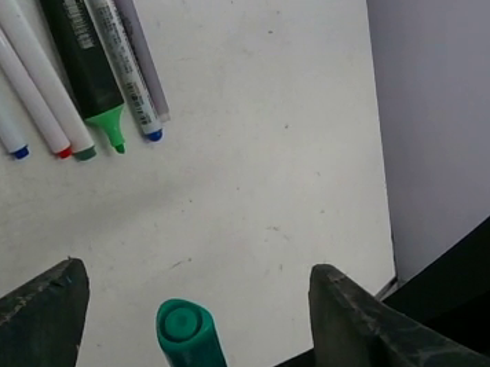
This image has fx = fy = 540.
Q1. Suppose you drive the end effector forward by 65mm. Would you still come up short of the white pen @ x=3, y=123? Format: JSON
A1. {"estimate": true}

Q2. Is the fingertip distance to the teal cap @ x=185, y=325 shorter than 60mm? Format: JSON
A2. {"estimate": true}

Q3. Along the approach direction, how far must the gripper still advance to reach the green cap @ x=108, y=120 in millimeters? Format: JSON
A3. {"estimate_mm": 152}

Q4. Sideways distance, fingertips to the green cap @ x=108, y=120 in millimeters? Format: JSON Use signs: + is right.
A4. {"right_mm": -56}

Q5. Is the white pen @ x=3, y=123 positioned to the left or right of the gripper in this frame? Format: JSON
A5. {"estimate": "left"}

